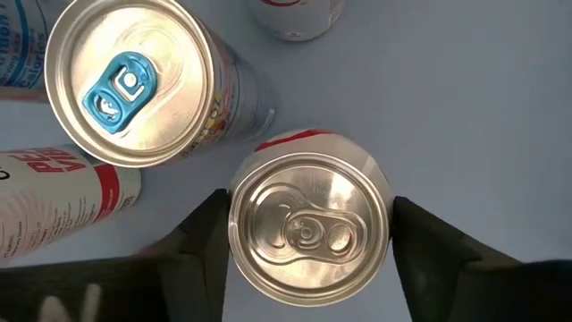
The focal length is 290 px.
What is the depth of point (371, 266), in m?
0.098
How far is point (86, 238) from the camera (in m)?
0.239
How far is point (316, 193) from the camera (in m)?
0.097
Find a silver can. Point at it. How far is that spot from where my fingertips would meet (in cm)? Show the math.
Where the fingertips would meet: pixel (315, 212), depth ≈ 10.9 cm
Silver can: pixel (297, 21), depth ≈ 17.1 cm
Forward = object depth − fingertip depth = 17.1 − 10.9 = 6.2 cm
Right of the fingertips ≈ -0.5 cm
Down from the fingertips ≈ -10.2 cm
Straight-line distance = √(forward² + right² + down²) = √(6.2² + (-0.5)² + (-10.2)²) = 11.9 cm
